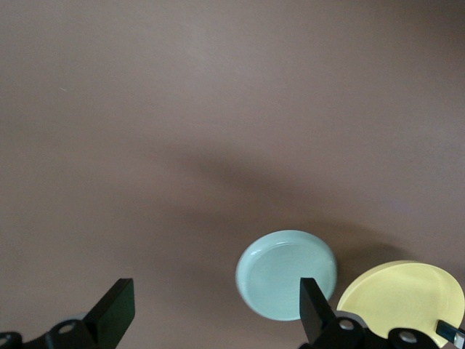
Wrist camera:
Prompt: How far should you strafe to line up with the yellow plate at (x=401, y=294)?
Response: For the yellow plate: 290 mm right.

Prompt: What's the distance from my viewpoint to the yellow plate?
Response: I'd say 468 mm.

Prompt: Vertically, in the gripper's view, how far is the yellow plate from the jaws' center line?
Response: Estimate: 159 mm down.

